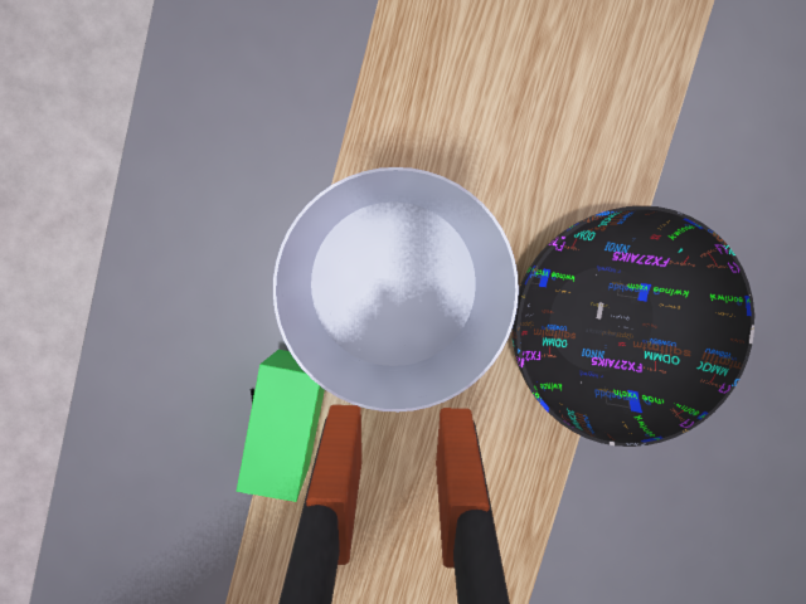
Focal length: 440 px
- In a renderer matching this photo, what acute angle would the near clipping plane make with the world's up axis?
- 85°
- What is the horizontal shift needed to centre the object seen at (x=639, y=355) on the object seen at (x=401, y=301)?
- 15.5 cm
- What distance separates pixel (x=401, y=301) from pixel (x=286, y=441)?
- 12.0 cm
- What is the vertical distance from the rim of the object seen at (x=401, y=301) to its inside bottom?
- 7.8 cm
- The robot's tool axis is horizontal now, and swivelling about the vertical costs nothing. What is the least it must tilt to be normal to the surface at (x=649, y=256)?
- 57°
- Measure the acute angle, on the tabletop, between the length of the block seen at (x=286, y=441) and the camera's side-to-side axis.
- 78°
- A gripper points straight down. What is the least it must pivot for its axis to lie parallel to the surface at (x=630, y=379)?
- 63°
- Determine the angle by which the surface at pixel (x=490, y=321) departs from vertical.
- 4°
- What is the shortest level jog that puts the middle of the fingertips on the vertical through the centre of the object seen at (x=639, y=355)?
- 15.5 cm
